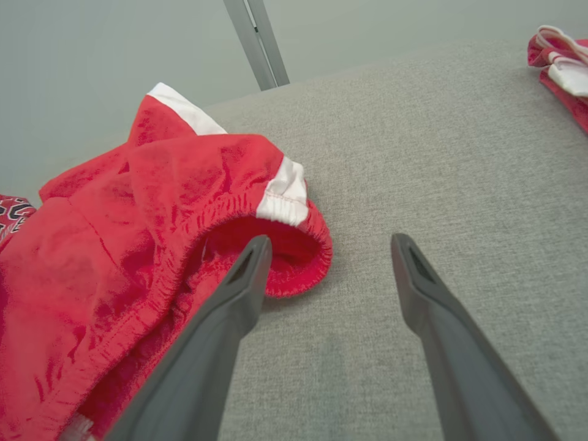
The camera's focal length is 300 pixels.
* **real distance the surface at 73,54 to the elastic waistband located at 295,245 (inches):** 33.1
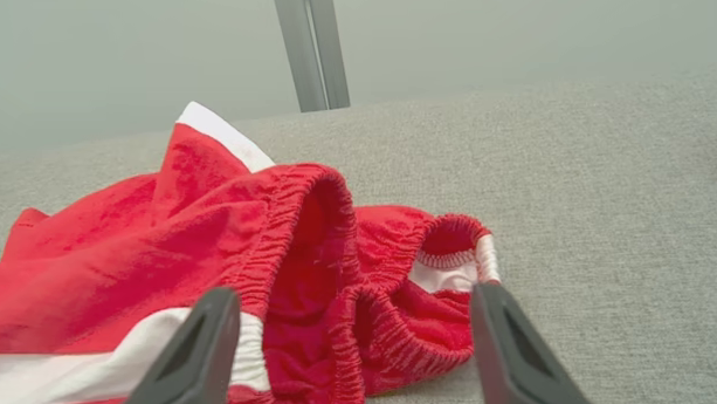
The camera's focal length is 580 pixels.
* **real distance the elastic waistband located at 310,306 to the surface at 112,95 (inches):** 29.0
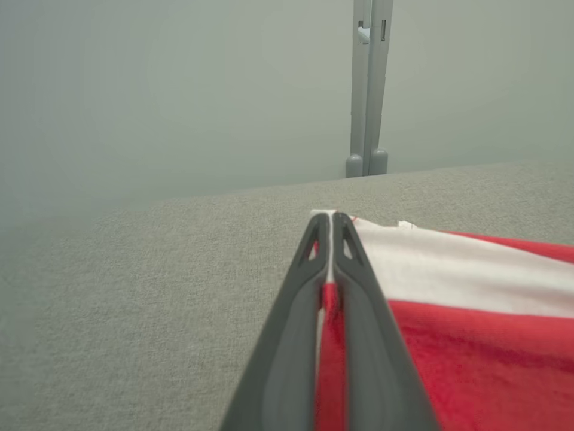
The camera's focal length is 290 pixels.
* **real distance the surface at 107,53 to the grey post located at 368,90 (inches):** 18.5
